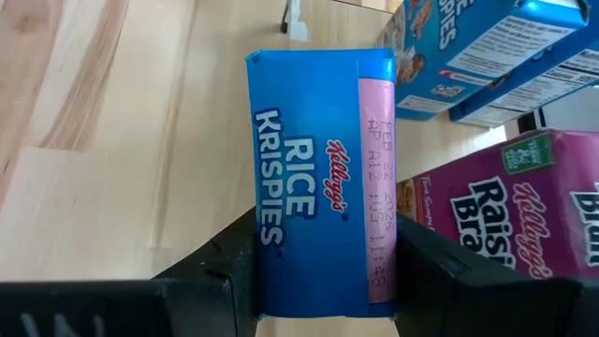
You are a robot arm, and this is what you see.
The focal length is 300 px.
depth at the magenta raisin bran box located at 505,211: 12.2 centimeters.
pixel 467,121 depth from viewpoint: 24.7 centimeters.
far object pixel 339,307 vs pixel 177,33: Pixel 177,33.
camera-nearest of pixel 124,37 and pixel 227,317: Pixel 227,317.
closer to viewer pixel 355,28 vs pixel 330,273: Pixel 330,273.
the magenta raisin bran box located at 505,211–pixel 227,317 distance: 11.7 centimeters.
